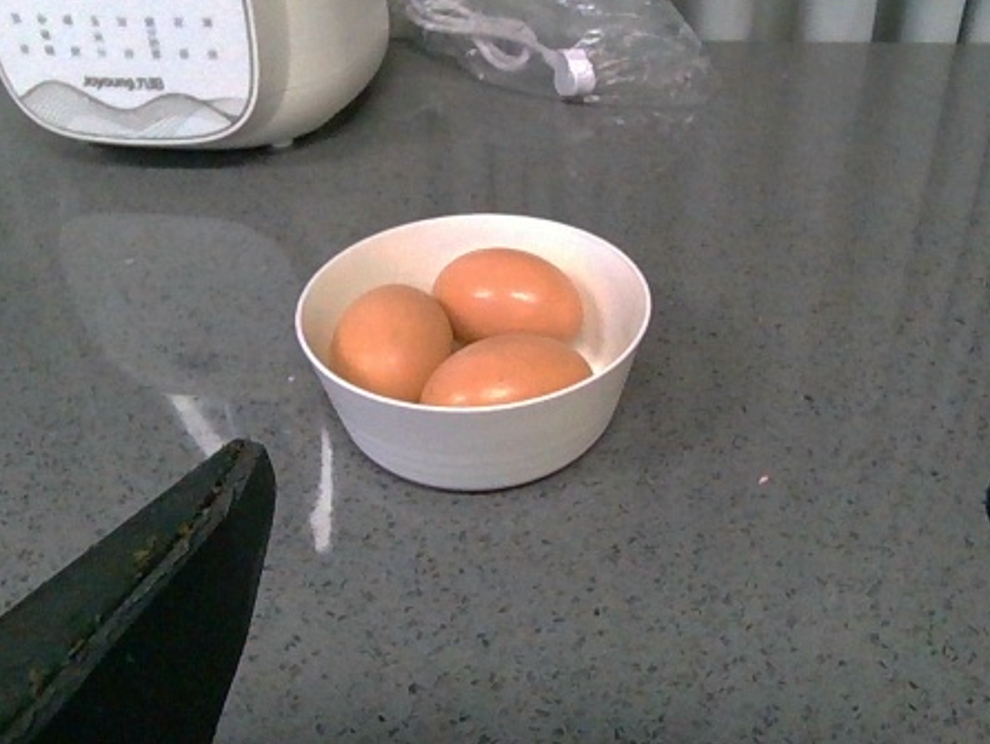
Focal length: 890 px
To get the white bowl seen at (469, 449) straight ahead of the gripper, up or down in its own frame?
Down
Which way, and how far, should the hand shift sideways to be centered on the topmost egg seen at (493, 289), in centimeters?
Left by 2.6 cm
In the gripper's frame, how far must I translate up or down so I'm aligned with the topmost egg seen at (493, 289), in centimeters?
Down by 9.7 cm
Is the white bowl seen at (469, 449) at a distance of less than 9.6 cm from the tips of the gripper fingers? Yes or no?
No
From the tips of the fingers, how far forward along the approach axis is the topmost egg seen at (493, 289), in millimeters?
Approximately 196 mm
